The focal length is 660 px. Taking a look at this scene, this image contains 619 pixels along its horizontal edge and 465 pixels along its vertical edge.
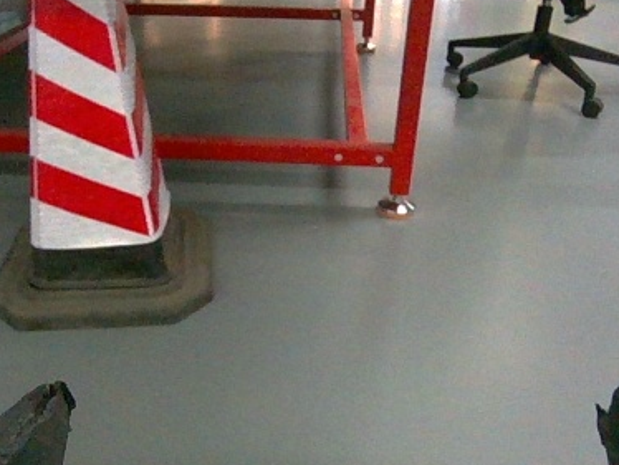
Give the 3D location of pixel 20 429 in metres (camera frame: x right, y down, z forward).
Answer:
(-0.038, 0.026, 0.086)

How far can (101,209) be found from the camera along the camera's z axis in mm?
1040

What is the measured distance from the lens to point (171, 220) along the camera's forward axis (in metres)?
1.256

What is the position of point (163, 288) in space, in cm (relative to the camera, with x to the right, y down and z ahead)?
(-24.5, 9.4, 109.1)

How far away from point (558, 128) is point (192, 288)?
4.227 feet

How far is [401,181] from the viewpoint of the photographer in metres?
1.382

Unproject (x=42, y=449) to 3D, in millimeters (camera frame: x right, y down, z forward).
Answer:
(-38, 31, 91)

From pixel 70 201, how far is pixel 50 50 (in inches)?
9.01

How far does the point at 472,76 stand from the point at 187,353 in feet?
5.596

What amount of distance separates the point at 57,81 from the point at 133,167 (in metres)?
0.167

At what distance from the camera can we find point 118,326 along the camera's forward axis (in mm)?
1049

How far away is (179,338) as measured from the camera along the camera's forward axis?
103.3 cm

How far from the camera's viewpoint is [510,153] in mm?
1759

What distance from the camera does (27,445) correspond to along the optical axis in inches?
3.37

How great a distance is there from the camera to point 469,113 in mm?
2035

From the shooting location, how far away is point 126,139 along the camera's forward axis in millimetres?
1009

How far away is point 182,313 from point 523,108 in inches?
56.00
